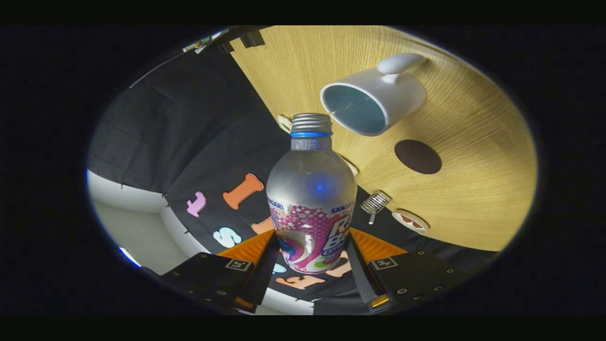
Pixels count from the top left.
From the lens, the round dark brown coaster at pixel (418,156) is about 7 inches away.
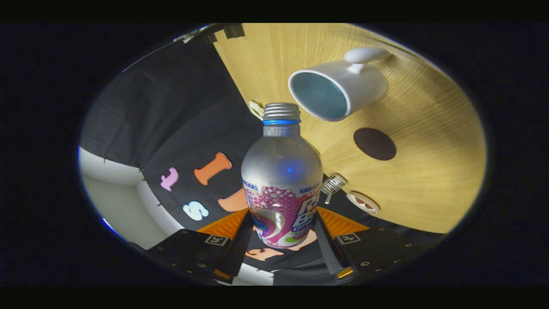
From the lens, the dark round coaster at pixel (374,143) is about 7 inches away.
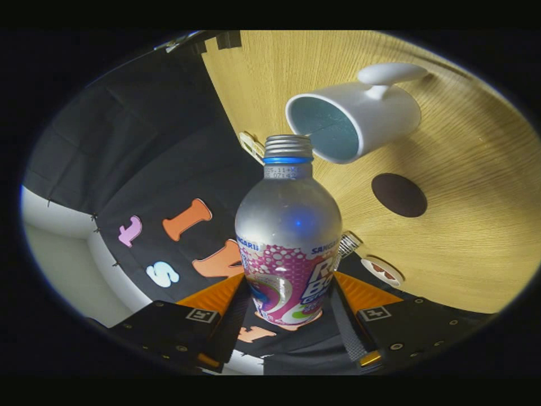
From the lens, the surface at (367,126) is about 3 inches away.
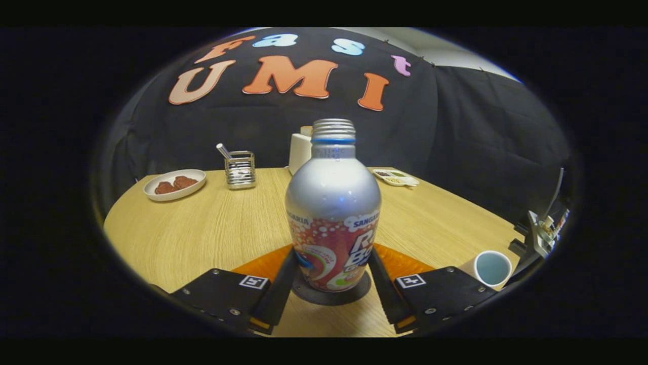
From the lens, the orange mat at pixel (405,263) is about 4 inches away.
